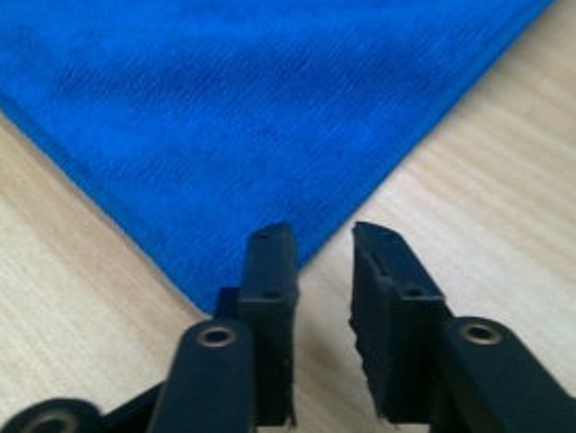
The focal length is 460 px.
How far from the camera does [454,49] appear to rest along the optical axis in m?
0.16

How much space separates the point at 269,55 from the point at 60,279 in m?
0.09

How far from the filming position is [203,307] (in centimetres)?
10.9

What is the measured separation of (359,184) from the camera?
143mm

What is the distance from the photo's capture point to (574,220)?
142 millimetres

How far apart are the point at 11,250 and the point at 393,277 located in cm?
10.9

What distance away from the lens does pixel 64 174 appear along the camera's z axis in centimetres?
13.3

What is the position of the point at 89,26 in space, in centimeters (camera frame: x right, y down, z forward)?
(-6.8, -6.5, 15.6)

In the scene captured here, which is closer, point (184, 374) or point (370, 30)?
point (184, 374)

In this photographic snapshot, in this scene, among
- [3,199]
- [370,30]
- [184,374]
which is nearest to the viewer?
[184,374]

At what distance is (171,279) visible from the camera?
0.12m

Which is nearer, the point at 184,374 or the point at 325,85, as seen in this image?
the point at 184,374

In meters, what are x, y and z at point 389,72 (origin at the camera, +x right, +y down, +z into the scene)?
(0.034, -0.048, 0.156)

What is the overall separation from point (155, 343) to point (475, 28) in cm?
14.9

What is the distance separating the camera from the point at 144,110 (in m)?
0.14

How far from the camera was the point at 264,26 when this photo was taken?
159 millimetres

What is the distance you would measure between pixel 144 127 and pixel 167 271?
45mm

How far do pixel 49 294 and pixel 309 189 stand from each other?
0.08 meters

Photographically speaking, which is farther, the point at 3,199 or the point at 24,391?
the point at 3,199

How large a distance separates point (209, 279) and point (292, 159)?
4.5 centimetres

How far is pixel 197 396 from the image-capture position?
2.21 inches

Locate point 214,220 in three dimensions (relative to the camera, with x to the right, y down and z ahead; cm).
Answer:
(-1.9, 0.1, 11.8)

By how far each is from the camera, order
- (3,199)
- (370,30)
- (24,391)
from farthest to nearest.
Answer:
1. (370,30)
2. (3,199)
3. (24,391)
